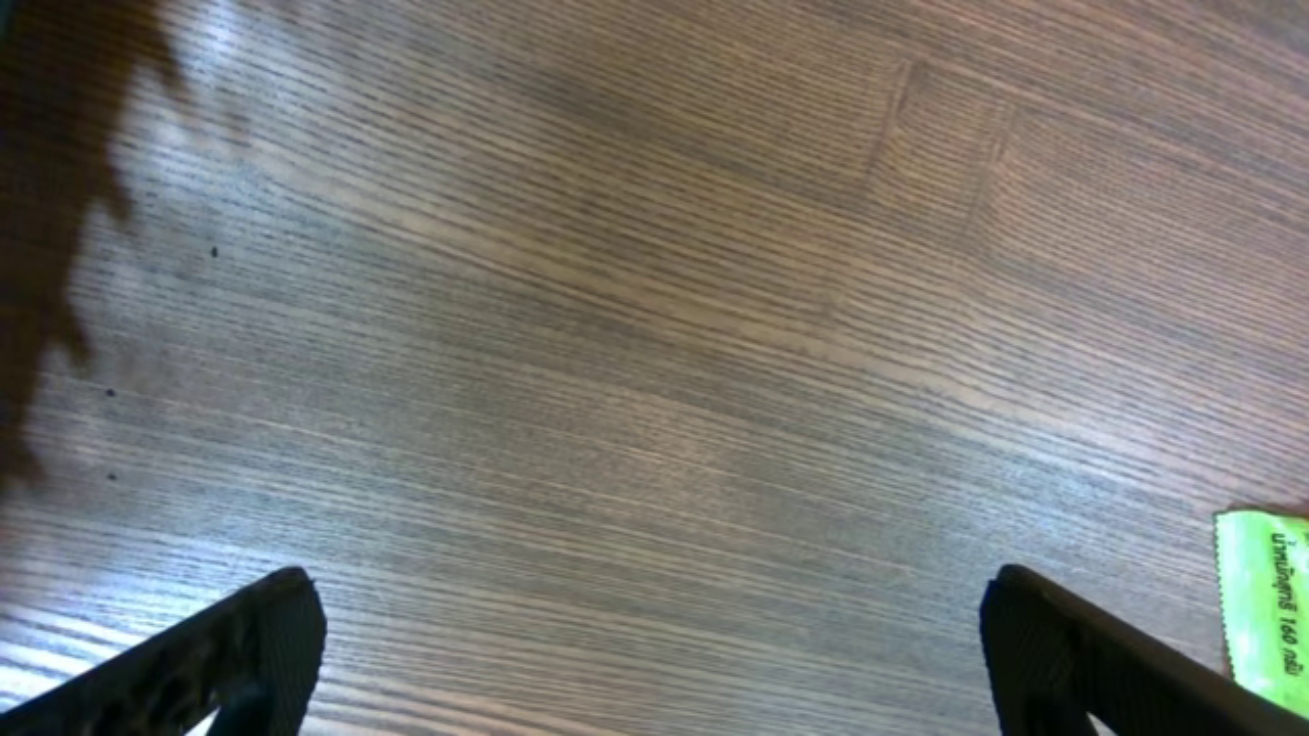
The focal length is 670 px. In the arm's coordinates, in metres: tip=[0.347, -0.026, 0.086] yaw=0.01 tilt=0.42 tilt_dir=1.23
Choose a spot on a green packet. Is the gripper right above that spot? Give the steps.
Green packet: pixel (1260, 538)
Where the gripper would land: (600, 462)
Offset right in the image ≈ 0.225 m
Offset up in the image ≈ -0.029 m
Image right, in the arm's axes = (cos(yaw), sin(yaw)) = (cos(0.01), sin(0.01)) = (1.000, 0.010)
Image up, in the arm's axes = (-sin(yaw), cos(yaw)) = (-0.010, 1.000)
Move = offset right × image right + offset up × image up = 0.225 × (1.000, 0.010) + (-0.029) × (-0.010, 1.000) = (0.225, -0.027) m
Target = tip + move = (0.347, -0.026) + (0.225, -0.027) = (0.572, -0.053) m
Distance to move = √(0.225² + (-0.027)²) = 0.227 m
Lined up (within 0.02 m)? 0.227 ≥ 0.02, so no
